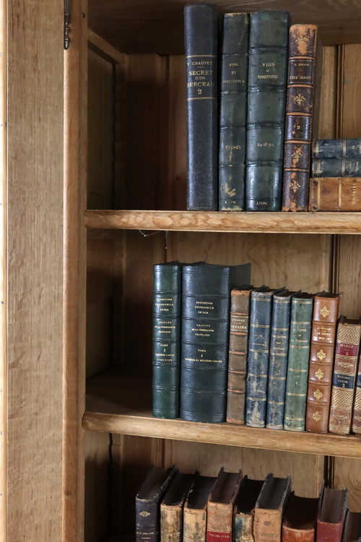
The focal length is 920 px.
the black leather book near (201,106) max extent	0.30 m
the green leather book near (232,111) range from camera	1.36 m
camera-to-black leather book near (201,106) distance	1.36 m
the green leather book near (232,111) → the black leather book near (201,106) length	0.05 m
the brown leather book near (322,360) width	0.03 m
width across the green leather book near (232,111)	0.04 m
